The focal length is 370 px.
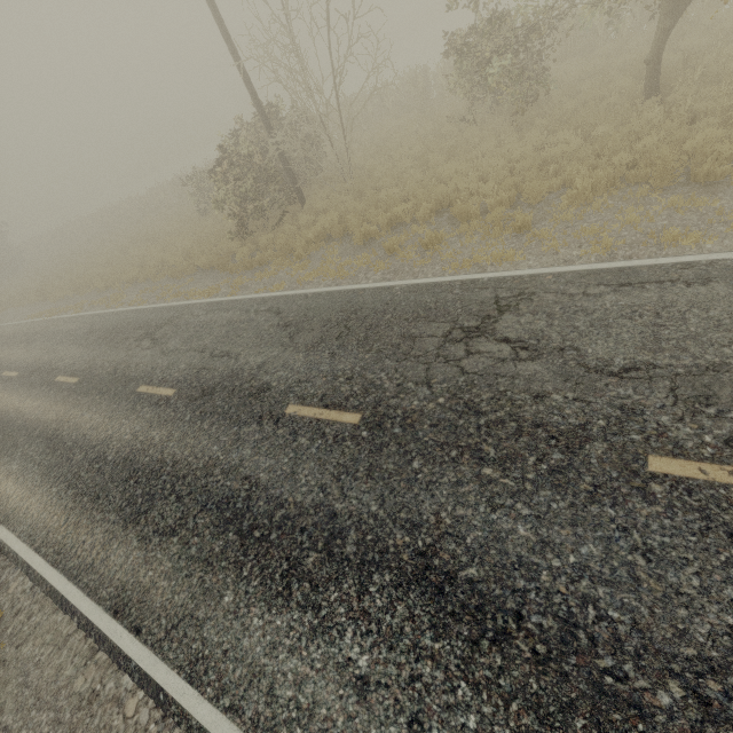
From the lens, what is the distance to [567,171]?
27.7ft

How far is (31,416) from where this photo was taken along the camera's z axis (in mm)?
10367

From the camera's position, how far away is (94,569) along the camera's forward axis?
5.65m

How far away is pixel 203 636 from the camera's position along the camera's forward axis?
429cm

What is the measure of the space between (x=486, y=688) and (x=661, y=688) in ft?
4.13

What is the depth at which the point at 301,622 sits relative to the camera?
3.95 metres

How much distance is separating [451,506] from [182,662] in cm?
356

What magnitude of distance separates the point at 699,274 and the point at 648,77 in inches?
296

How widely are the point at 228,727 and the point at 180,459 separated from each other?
13.1 feet

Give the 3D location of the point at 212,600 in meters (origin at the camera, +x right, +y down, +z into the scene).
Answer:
(-1.90, 2.89, 4.53)

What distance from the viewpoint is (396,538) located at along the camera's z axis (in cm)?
413

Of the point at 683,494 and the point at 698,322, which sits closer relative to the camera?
the point at 683,494

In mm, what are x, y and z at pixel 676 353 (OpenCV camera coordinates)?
(3705, -158, 4383)

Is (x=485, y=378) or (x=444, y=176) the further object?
(x=444, y=176)

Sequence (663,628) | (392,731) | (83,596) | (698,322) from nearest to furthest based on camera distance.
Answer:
(663,628)
(392,731)
(698,322)
(83,596)

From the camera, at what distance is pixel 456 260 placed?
8.07 metres

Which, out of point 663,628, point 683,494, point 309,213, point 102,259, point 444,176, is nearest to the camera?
point 663,628

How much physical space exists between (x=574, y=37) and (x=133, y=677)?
22087 mm

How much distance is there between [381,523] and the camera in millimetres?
4312

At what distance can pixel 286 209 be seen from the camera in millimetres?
14266

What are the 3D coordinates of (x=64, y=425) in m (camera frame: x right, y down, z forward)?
(-7.57, 1.48, 9.19)

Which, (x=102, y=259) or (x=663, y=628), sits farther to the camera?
(x=102, y=259)

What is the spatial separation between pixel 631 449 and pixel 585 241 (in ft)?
15.1
